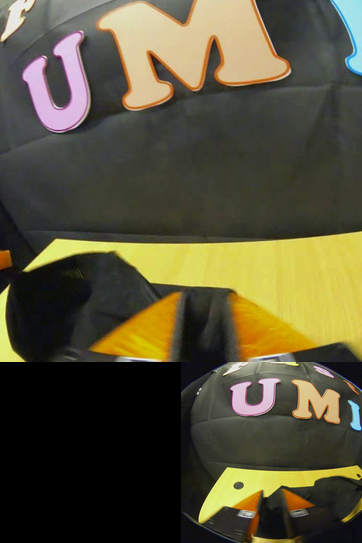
Prompt: Does the bare tabletop seen at <355, 279> sit beyond the 20 cm mark from the camera? Answer in JSON.
Response: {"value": true}

Prompt: Does the spot at pixel <35, 163> sit beyond the 30 cm mark from the camera? Answer in JSON.
Response: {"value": true}

Prompt: Does the spot at pixel <80, 222> sit beyond the 30 cm mark from the camera? Answer in JSON.
Response: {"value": true}

